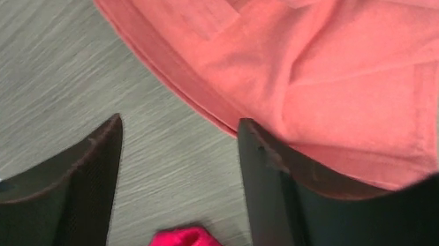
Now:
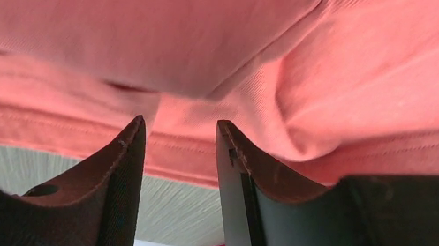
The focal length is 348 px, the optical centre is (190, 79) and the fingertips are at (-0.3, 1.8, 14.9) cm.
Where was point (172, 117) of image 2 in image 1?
[209, 57]
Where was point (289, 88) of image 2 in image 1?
[304, 60]
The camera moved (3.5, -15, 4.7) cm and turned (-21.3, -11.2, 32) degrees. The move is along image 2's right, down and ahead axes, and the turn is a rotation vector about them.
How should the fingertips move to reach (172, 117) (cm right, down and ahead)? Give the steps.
In image 1: (209, 57)
Lens distortion: small
Without the rotation = (209, 57) rotated by (21.3, 11.2, -32) degrees = (226, -107)
Shift in y = -107 - 117 = -224 px
Pixels from centre = -107 - 79 = -186 px
Depth = (focal length · move down - pixels from centre · move ahead) / shift = (348 · (-15) - (-186) · 4.7) / (-224) = (-5220 - (-874.2)) / (-224) = -4345.8 / (-224) = 19.4 cm
Right of the camera = (x - centre x) · depth / focal length = (172 - 190) · 19.4 / 348 = -1.0 cm
Down from the camera = (y - centre y) · depth / focal length = (117 - 79) · 19.4 / 348 = 2.1 cm
From the fingertips = (right, down, depth) - fingertips = (-1.0, 2.1, 19.4) - (-0.3, 1.8, 14.9) = (-0.7, 0.3, 4.5) cm
Between the fingers? no
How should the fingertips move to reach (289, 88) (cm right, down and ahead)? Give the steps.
In image 1: (304, 60)
Lens distortion: small
Without the rotation = (304, 60) rotated by (21.3, 11.2, -32) degrees = (329, -177)
Shift in y = -177 - 88 = -265 px
Pixels from centre = -177 - 79 = -256 px
Depth = (focal length · move down - pixels from centre · move ahead) / shift = (348 · (-15) - (-256) · 4.7) / (-265) = (-5220 - (-1203.2)) / (-265) = -4016.8 / (-265) = 15.2 cm
Right of the camera = (x - centre x) · depth / focal length = (289 - 190) · 15.2 / 348 = 4.3 cm
Down from the camera = (y - centre y) · depth / focal length = (88 - 79) · 15.2 / 348 = 0.4 cm
From the fingertips = (right, down, depth) - fingertips = (4.3, 0.4, 15.2) - (-0.3, 1.8, 14.9) = (4.6, -1.4, 0.3) cm
Between the fingers? maybe
